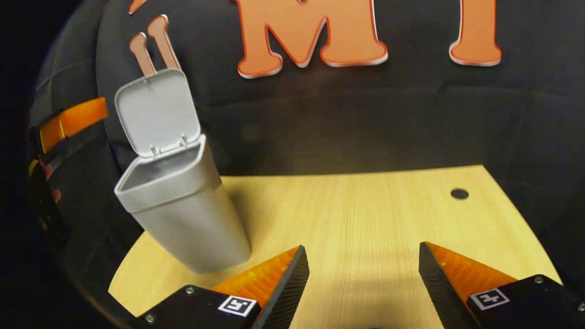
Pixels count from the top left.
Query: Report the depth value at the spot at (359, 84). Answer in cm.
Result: 47.5cm.
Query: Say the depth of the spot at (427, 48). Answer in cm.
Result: 37.2cm.
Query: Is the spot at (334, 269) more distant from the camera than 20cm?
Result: yes
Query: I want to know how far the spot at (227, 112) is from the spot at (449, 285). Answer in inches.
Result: About 25.4in, straight-line.
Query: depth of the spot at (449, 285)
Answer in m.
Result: Maybe 0.073m.
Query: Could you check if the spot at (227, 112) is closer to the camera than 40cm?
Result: no
